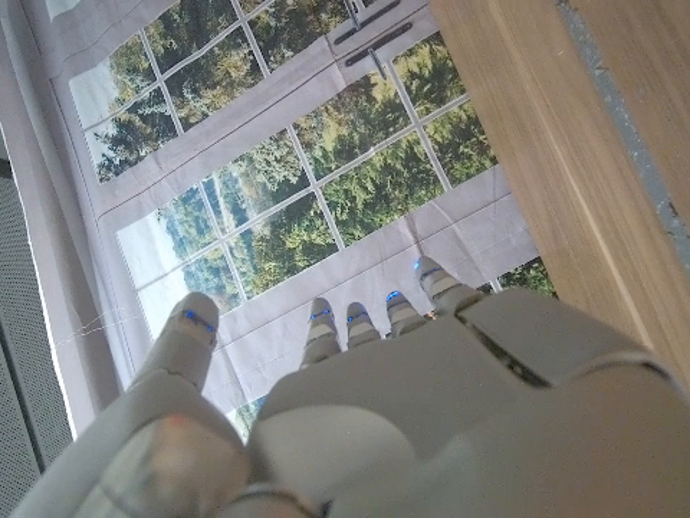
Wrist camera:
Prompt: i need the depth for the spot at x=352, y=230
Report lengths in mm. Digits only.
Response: 561

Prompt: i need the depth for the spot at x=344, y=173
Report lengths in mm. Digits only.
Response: 572

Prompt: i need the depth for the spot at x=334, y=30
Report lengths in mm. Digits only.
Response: 590

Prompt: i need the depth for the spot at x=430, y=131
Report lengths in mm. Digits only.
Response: 545

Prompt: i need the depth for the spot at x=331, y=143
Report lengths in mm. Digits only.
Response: 580

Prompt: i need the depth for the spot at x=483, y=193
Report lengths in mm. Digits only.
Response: 522

